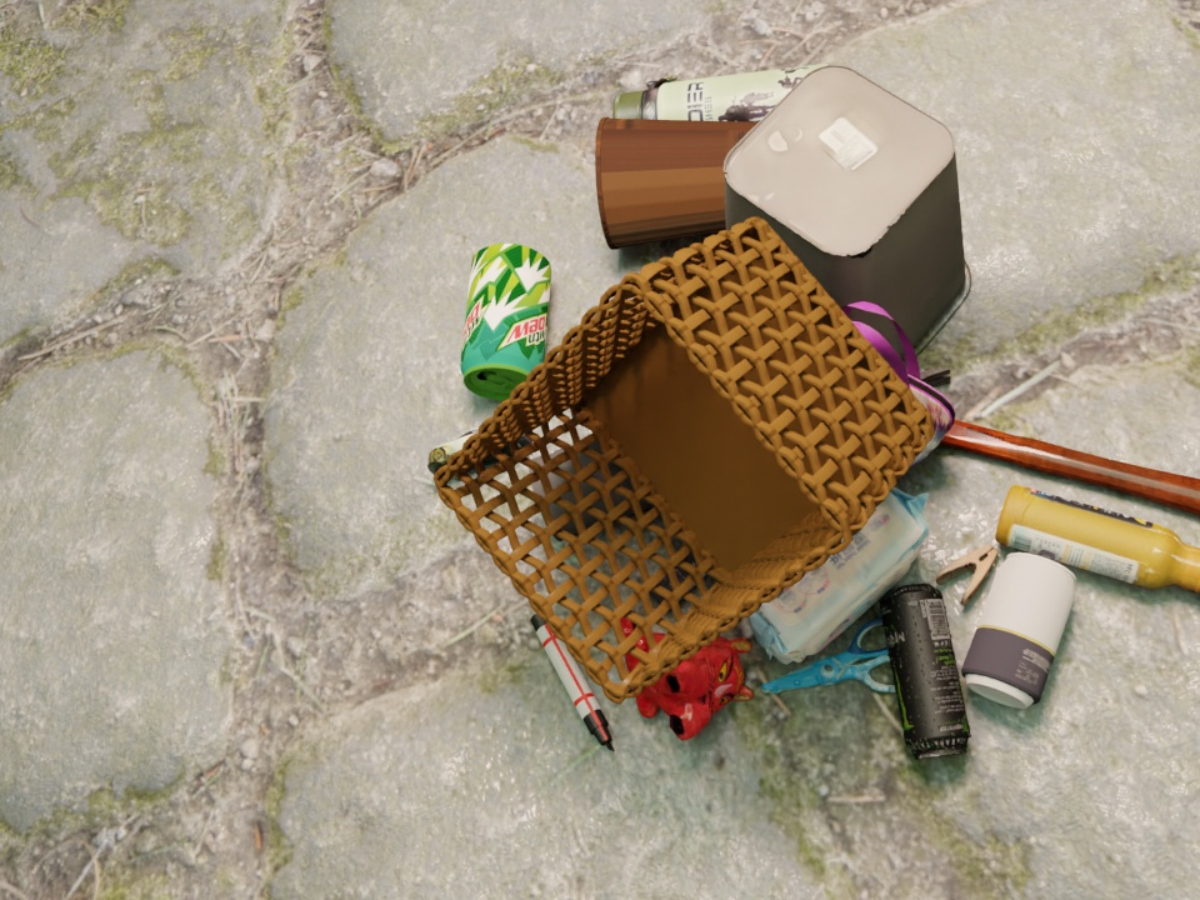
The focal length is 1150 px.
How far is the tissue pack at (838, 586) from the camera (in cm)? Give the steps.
Edge pixels: (760, 646), (927, 498)
Physical size ≈ 18.7 cm
Size in pixels = √((927 − 760)² + (646 − 498)²) = 223 px
Distance from the camera = focal length × physical size ÷ size in pixels = 1150 × 18.7 ÷ 223 = 96.4 cm
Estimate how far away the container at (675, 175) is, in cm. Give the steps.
Edge pixels: (598, 124), (756, 124)
Physical size ≈ 15.9 cm
Size in pixels = 756 − 598 = 158 px
Distance from the camera = focal length × physical size ÷ size in pixels = 1150 × 15.9 ÷ 158 = 115.7 cm
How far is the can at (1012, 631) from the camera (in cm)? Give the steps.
Edge pixels: (1044, 557), (994, 702)
Physical size ≈ 12.5 cm
Size in pixels = √((1044 − 994)² + (702 − 557)²) = 153 px
Distance from the camera = focal length × physical size ÷ size in pixels = 1150 × 12.5 ÷ 153 = 94.0 cm
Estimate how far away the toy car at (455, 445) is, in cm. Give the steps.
Edge pixels: (427, 466), (529, 440)
Physical size ≈ 10.4 cm
Size in pixels = √((529 − 427)² + (466 − 440)²) = 105 px
Distance from the camera = focal length × physical size ÷ size in pixels = 1150 × 10.4 ÷ 105 = 113.9 cm
